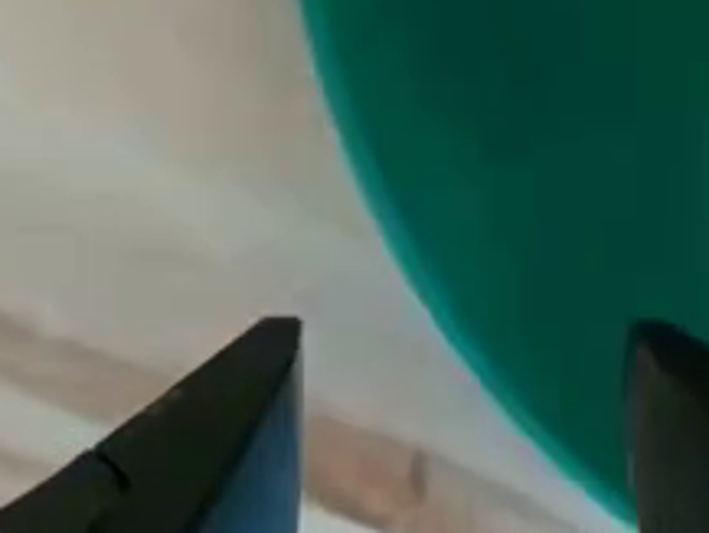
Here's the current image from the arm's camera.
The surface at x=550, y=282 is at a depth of 17.2 cm.
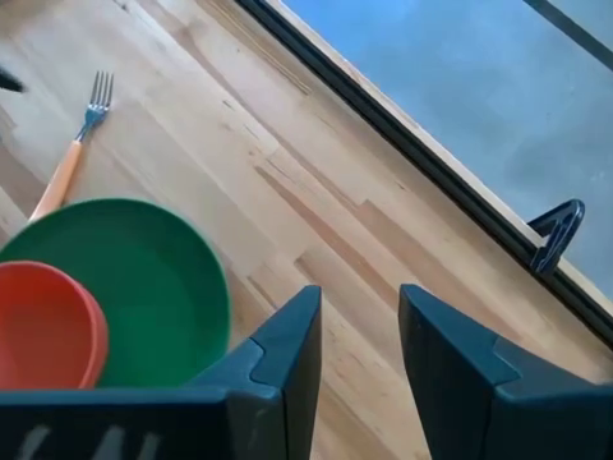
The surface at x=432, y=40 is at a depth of 169.2 cm.
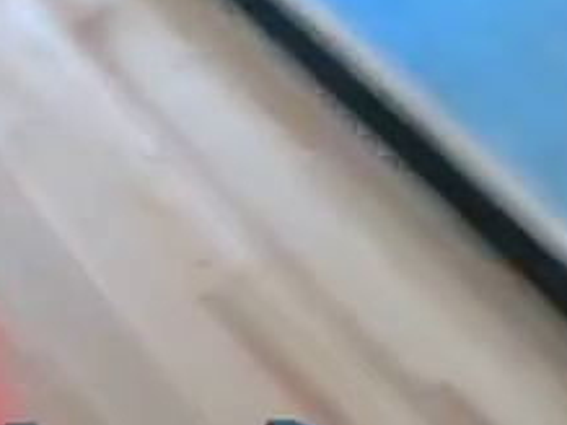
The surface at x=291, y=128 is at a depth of 55.9 cm.
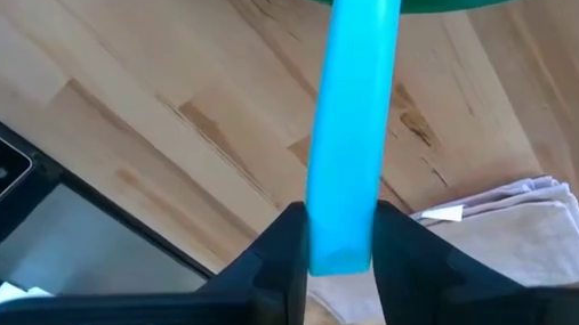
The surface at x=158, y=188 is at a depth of 31.4 cm.
